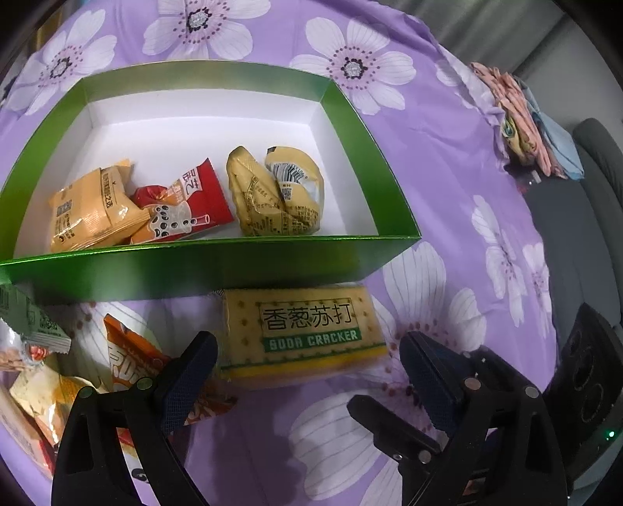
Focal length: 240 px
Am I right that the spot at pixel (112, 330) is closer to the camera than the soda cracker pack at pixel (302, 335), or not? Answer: Yes.
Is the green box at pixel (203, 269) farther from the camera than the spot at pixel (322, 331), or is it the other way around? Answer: The spot at pixel (322, 331) sits farther back.
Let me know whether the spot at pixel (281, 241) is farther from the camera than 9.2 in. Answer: No.
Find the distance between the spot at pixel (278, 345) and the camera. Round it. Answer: It's about 5 in away.
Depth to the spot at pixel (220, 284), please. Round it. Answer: Depth: 5 in.
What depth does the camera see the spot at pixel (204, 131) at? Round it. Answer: The spot at pixel (204, 131) sits about 8 in away.
